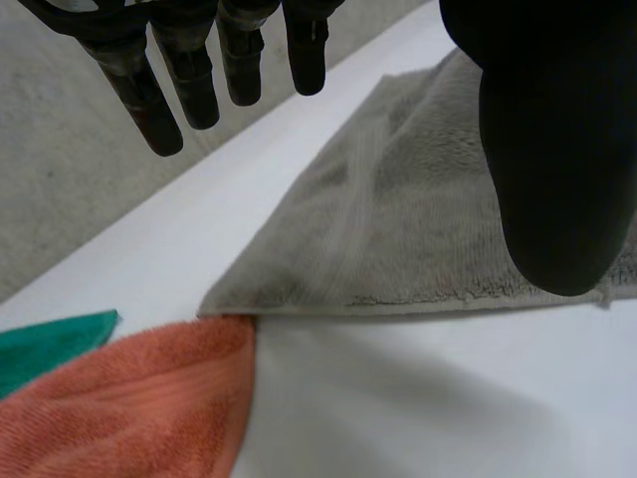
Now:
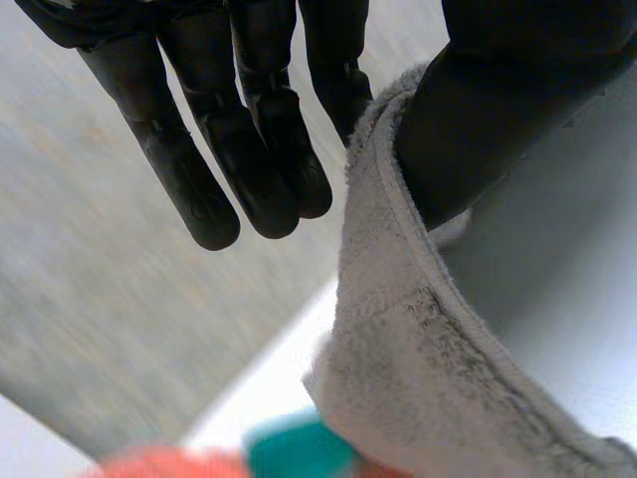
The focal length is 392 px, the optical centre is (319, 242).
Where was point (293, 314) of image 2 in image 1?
[85, 239]
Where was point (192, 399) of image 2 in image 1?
out of view
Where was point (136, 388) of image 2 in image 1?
out of view
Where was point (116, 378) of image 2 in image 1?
out of view
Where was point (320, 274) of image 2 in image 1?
[126, 200]
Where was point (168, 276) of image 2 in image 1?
out of view
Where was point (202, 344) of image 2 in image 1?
out of view
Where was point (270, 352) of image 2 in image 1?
[47, 277]
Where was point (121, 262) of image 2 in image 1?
out of view
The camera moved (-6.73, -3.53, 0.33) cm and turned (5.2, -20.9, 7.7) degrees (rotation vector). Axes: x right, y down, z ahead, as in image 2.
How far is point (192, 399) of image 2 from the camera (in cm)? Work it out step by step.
Same point in image 1: out of view, so can't triangulate
Estimated depth ≈ 59.5 cm
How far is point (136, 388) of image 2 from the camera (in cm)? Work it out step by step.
Same point in image 1: out of view, so can't triangulate
Estimated depth ≈ 57.3 cm
